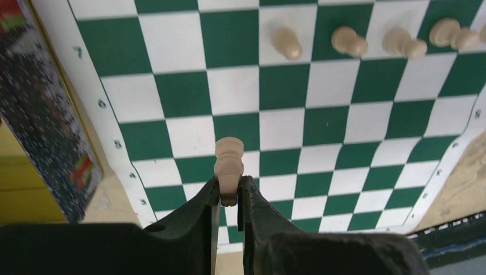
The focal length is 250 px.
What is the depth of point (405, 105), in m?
0.20
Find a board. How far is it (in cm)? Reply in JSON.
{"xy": [356, 128], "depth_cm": 21.2}
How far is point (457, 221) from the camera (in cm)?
32.0
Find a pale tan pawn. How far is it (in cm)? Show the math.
Position in the image: (447, 34)
Opposite edges: (452, 48), (457, 20)
Size in pixels = √((457 − 452)² + (48 − 20)²) = 28 px
True size ≈ 1.9 cm
Depth = focal length × true size ÷ size in pixels = 250 × 1.9 ÷ 28 = 17.0 cm
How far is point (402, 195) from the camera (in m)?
0.27
